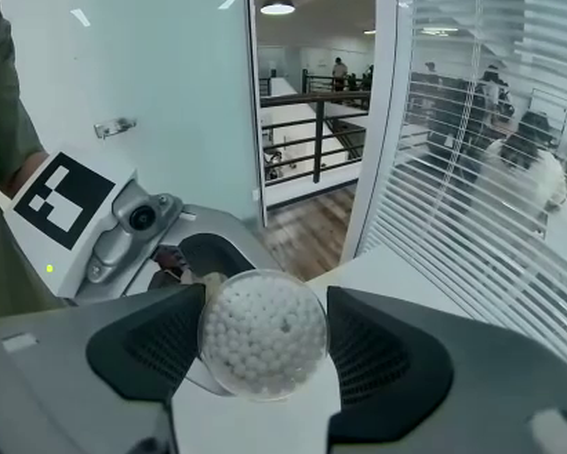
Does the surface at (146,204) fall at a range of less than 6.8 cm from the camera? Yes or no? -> no
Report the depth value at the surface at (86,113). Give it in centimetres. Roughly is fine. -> Roughly 68 cm from the viewpoint.
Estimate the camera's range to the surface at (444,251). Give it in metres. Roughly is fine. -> 0.41 m from the camera.
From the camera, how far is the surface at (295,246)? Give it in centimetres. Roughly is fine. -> About 158 cm from the camera.
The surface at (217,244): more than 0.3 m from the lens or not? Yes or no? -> no
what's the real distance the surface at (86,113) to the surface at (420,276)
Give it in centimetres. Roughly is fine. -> It comes to 148 cm.
